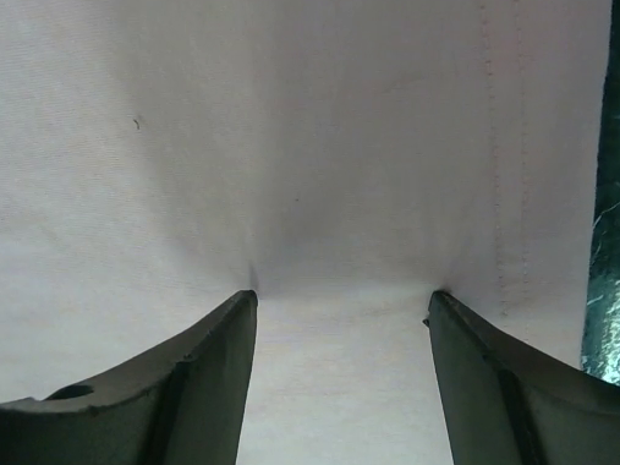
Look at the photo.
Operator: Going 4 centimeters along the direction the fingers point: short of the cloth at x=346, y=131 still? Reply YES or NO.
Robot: NO
